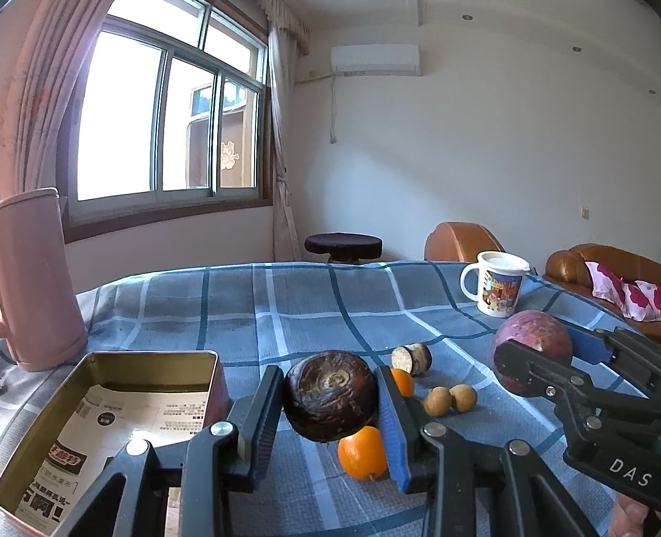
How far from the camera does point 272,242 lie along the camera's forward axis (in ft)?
8.565

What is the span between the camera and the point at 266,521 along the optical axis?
0.402 feet

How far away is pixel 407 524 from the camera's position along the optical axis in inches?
4.77

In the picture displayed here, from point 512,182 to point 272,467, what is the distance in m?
2.807

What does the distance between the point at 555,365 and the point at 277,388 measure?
4.77 inches

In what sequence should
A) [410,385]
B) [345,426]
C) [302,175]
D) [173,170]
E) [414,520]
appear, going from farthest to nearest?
1. [302,175]
2. [173,170]
3. [410,385]
4. [414,520]
5. [345,426]

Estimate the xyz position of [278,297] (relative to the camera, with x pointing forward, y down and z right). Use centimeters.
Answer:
(43.8, 4.4, -7.9)

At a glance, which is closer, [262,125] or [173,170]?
[173,170]

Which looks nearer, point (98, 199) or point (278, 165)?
point (98, 199)

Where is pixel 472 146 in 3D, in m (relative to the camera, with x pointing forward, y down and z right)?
(2.222, -1.115, 1.263)

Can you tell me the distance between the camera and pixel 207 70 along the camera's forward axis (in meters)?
1.508

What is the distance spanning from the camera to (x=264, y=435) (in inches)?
3.00

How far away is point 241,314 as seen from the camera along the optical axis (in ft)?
1.310

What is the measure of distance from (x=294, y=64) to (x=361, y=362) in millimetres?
2953

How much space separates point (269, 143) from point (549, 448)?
2593 millimetres

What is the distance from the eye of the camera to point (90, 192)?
922mm

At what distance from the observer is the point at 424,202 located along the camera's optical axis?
8.097 feet

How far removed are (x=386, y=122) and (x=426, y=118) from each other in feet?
1.196

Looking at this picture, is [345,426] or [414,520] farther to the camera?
[414,520]

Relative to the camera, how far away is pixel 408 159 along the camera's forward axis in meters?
2.412

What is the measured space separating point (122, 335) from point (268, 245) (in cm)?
223.9

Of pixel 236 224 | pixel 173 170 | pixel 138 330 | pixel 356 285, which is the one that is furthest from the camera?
pixel 236 224

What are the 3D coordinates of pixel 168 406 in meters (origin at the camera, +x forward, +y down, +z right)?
(0.215, 0.124, -0.150)
